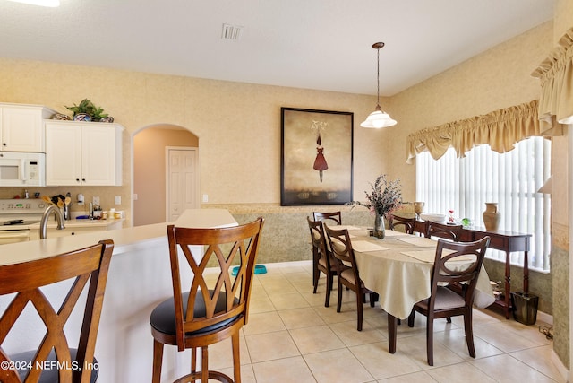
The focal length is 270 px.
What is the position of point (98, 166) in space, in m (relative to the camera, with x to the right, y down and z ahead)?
(-2.56, -0.34, 3.69)

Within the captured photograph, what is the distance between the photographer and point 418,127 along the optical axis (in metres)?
4.45

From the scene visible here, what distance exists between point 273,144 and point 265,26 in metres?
1.96

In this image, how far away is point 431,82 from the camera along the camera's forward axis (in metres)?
4.18

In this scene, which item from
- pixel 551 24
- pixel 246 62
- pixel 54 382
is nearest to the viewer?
pixel 54 382

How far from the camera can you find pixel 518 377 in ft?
6.31

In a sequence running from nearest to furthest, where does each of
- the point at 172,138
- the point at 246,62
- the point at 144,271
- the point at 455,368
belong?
the point at 144,271 < the point at 455,368 < the point at 246,62 < the point at 172,138

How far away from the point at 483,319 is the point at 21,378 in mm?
3501

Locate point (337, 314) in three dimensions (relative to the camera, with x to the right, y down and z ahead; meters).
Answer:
(0.54, 1.30, 2.88)

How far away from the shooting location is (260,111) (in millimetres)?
4520

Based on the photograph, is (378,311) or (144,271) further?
(378,311)

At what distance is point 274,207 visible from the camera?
14.9 feet

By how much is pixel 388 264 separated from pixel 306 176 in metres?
2.71

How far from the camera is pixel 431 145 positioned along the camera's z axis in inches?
161

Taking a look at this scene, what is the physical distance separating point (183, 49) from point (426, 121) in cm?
366

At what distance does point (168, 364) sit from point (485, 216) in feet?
11.3

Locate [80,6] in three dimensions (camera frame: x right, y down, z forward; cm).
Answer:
(-195, -174, 256)

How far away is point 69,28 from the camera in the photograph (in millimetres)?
2908

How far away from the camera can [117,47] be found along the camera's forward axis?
3.32 meters

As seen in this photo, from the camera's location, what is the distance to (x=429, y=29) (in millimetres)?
2904

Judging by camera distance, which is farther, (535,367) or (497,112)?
(497,112)

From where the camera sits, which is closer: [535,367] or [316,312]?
[535,367]

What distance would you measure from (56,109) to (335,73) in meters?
3.96
